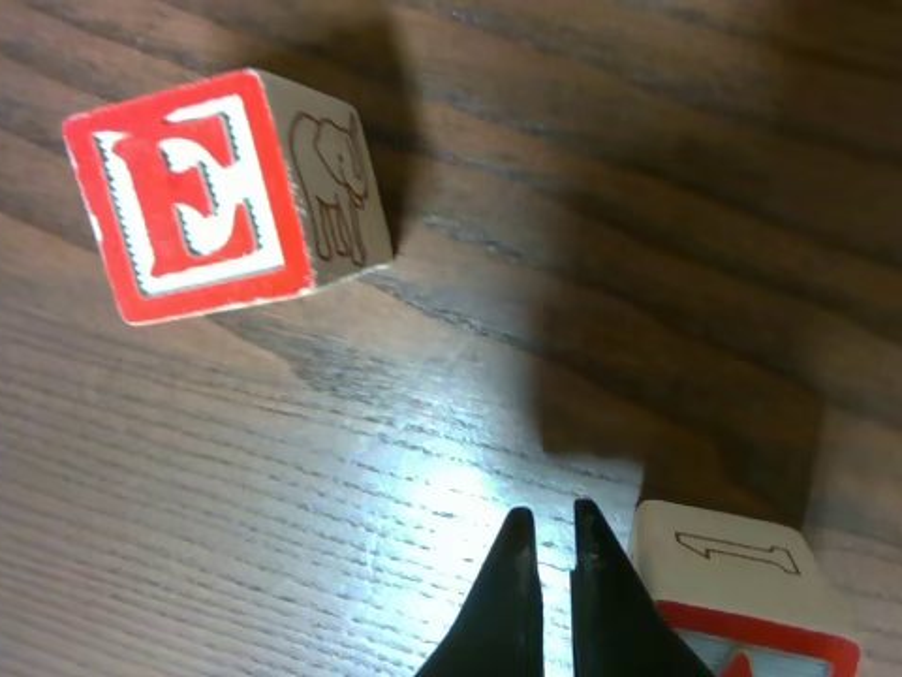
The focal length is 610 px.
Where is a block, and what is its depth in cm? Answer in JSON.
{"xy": [224, 162], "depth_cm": 7.8}
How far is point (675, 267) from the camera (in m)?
0.10
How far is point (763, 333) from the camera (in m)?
0.10
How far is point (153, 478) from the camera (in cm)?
12.6
